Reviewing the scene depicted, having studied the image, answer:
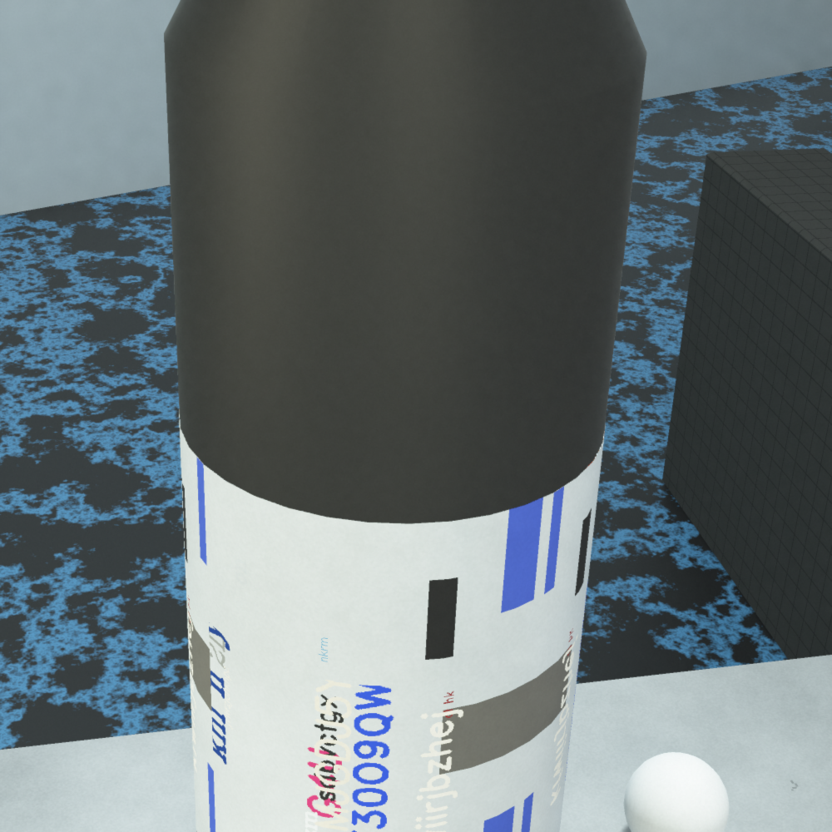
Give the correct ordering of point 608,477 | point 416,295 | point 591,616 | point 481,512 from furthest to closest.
point 608,477
point 591,616
point 481,512
point 416,295

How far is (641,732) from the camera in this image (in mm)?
463

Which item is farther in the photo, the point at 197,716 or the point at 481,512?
the point at 197,716

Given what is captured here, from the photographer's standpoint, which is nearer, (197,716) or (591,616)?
(197,716)

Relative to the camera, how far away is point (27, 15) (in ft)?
9.261

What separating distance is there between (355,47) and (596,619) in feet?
5.467

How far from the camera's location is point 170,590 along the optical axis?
1.878 meters

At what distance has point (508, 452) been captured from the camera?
27.4 cm

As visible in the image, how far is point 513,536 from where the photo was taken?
0.284 m

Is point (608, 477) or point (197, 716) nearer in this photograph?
point (197, 716)

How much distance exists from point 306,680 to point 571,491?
0.064 meters

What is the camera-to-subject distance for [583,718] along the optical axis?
46.8cm

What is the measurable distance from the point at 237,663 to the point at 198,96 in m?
0.115

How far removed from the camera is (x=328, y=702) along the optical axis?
297 millimetres

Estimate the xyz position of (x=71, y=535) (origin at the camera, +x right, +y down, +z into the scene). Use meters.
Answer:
(-0.452, 0.157, 1.978)

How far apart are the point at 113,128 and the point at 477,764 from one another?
112.42 inches

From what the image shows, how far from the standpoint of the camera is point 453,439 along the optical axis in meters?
0.268

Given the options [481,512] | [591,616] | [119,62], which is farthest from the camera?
[119,62]

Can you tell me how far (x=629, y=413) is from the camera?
2335 mm

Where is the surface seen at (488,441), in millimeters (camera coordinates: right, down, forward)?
(13, 5, 271)

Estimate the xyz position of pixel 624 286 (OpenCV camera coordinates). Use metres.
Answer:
(0.383, -0.238, 2.770)
